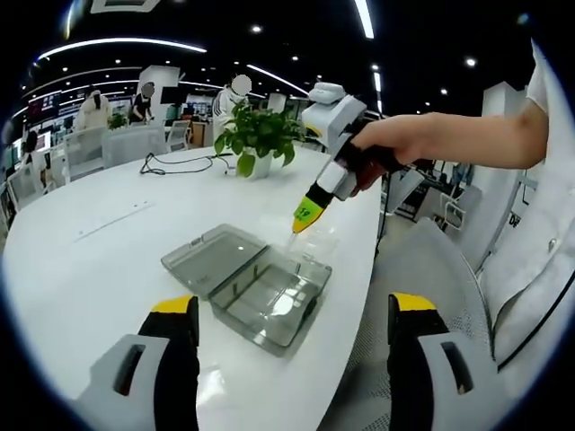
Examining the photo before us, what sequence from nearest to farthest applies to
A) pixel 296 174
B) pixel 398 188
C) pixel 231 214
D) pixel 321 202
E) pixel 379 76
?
pixel 321 202, pixel 231 214, pixel 296 174, pixel 398 188, pixel 379 76

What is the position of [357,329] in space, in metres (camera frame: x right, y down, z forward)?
(0.099, 0.174, 0.237)

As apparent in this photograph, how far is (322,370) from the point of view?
174 mm

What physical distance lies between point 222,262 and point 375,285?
29.0cm

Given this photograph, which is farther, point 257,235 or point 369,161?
point 257,235

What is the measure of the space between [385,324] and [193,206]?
0.51 meters

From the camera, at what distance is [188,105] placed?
157.01 inches

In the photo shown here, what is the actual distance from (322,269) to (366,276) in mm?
122

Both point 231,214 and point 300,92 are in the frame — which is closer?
point 231,214

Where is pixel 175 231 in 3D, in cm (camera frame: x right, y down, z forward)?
(-25.5, 3.7, 35.9)

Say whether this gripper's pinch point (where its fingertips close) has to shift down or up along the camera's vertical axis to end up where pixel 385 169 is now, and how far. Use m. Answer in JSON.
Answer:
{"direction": "up", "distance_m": 0.120}

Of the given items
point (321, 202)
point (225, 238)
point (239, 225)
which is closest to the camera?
point (321, 202)

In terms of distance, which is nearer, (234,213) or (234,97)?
(234,213)

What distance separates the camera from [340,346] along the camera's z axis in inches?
8.24

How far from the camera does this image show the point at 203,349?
17.0cm

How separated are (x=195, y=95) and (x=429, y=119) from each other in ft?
19.04

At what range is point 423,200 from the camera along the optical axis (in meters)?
2.48

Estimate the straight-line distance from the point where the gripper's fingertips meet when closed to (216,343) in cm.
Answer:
15.7

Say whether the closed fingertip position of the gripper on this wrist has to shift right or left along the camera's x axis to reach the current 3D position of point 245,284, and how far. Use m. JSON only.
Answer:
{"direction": "left", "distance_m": 0.075}

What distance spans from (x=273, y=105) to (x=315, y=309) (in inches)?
234.69

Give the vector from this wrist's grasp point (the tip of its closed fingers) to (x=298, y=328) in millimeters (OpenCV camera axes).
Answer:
(5, 85, 93)

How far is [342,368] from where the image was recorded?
0.18 metres

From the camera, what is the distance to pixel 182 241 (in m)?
0.34

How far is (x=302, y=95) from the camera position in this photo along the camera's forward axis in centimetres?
493.2

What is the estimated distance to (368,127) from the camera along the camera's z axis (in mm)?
185

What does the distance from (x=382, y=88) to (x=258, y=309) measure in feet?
18.06

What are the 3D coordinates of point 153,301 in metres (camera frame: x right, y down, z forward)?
(-0.205, 0.129, 0.203)
